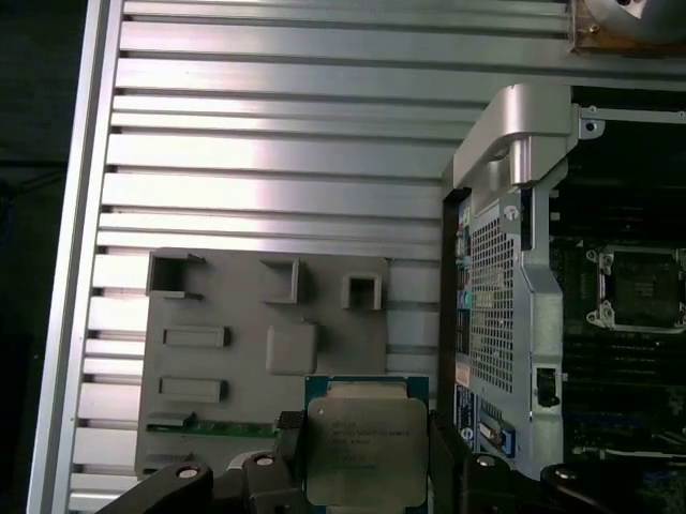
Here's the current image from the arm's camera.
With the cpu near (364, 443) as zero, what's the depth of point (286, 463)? -3.2 centimetres
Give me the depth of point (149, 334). 38.6 centimetres
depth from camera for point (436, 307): 39.7 centimetres
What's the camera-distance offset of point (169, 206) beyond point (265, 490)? 31.3 centimetres
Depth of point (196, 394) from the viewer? 36.9 centimetres
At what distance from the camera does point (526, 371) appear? 22.8 centimetres
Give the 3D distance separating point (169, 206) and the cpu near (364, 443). 33.3 centimetres
